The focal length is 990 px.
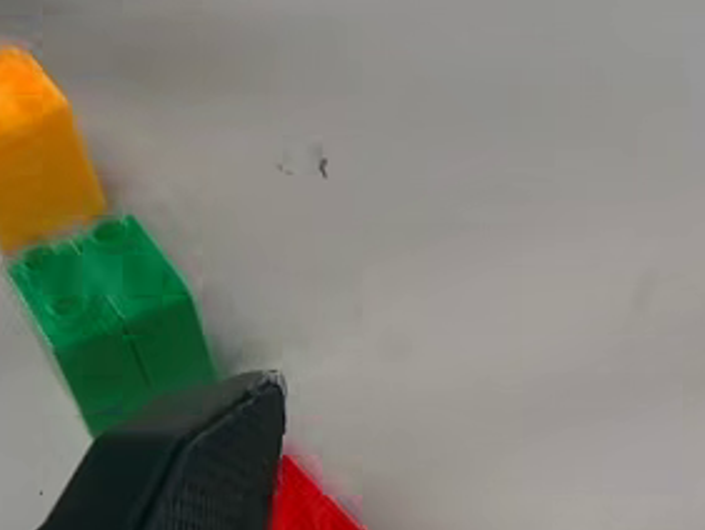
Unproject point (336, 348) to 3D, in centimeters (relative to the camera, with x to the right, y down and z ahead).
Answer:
(-0.3, 2.1, 24.6)

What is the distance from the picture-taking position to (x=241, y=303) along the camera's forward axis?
260mm

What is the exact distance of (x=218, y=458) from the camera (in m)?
0.08

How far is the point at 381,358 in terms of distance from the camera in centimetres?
24.2

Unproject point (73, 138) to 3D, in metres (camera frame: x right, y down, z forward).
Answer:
(-0.069, -0.032, 0.266)

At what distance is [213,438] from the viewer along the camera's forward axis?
0.08 m

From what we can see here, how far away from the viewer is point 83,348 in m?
0.21

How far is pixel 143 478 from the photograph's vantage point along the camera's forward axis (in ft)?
0.24

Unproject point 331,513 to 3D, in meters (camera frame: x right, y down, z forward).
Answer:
(-0.003, 0.043, 0.171)

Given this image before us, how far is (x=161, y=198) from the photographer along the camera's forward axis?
292mm

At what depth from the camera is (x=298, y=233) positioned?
0.28m

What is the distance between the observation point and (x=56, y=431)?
0.24 meters

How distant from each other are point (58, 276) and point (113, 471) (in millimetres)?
156
